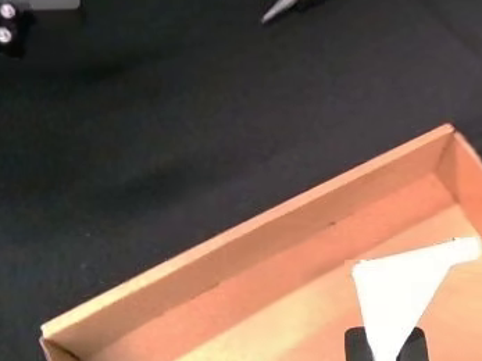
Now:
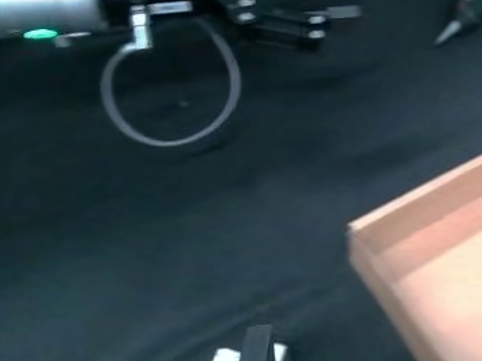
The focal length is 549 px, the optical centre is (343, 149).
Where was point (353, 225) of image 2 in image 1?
[45, 329]
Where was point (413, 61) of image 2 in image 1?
[228, 44]
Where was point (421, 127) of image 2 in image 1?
[219, 143]
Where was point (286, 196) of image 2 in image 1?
[2, 248]
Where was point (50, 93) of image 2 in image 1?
out of view
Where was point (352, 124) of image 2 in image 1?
[122, 136]
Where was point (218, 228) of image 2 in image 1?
out of view
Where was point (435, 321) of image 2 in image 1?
out of view
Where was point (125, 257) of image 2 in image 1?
out of view
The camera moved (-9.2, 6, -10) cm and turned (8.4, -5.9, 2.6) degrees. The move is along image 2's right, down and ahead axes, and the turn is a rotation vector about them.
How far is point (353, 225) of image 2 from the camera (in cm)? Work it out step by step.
Same point in image 1: (45, 329)
Lens distortion: small
Without the rotation = (45, 329) rotated by (-8.4, 5.9, -2.6) degrees = (109, 424)
Disparity in x = 109 − 353 = -244 px
Pixels from centre = 109 − 343 = -234 px
Depth = (focal length × move right − pixels from centre × move ahead) / disparity = (549 × (-9.2) − (-234) × (-10)) / (-244) = (-5050.8 − 2340) / (-244) = -7390.8 / (-244) = 30.3 cm
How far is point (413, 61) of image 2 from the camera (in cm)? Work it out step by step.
Same point in image 1: (228, 44)
Lens distortion: small
Without the rotation = (228, 44) rotated by (-8.4, 5.9, -2.6) degrees = (285, 131)
Disparity in x = 285 − 413 = -128 px
Pixels from centre = 285 − 343 = -58 px
Depth = (focal length × move right − pixels from centre × move ahead) / disparity = (549 × (-9.2) − (-58) × (-10)) / (-128) = (-5050.8 − 580) / (-128) = -5630.8 / (-128) = 44.0 cm
